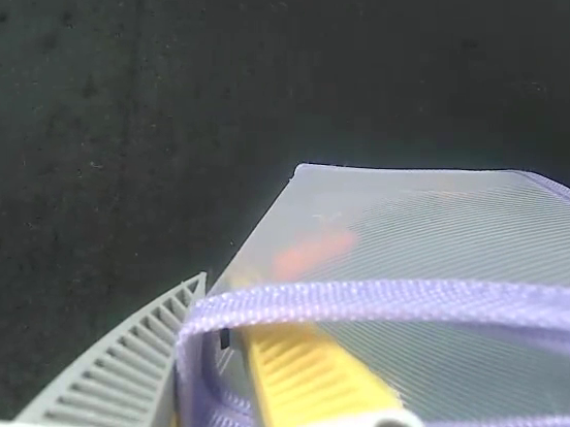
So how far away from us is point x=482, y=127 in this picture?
30.6 centimetres
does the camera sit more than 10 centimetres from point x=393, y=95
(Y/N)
Y
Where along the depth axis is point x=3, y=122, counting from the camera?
29.6 centimetres
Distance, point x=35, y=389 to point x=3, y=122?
16.8 centimetres
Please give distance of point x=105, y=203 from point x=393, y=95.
19.9 centimetres
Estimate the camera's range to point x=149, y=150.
29.9 centimetres
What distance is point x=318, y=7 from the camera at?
31.9 centimetres
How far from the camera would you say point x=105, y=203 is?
29.2 centimetres
